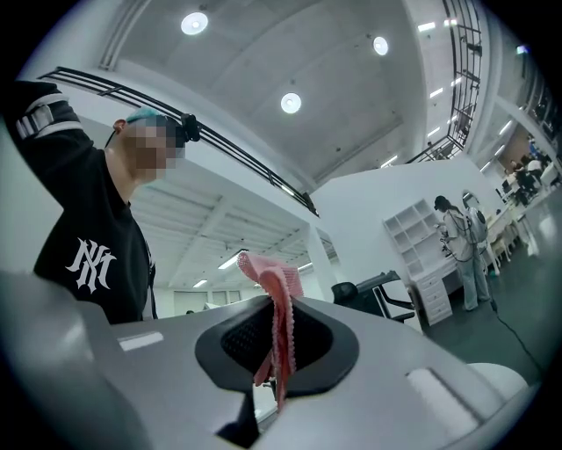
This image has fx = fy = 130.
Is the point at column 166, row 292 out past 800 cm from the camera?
No
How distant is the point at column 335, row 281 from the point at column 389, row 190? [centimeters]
Approx. 238 cm
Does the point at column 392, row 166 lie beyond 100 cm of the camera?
Yes
